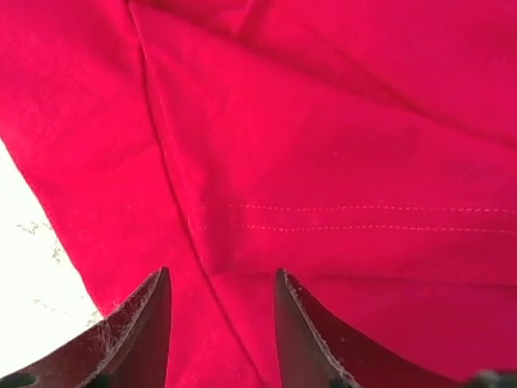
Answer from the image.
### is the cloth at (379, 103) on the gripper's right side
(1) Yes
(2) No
(1)

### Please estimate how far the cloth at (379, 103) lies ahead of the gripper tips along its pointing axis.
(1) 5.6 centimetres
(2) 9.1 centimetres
(1)

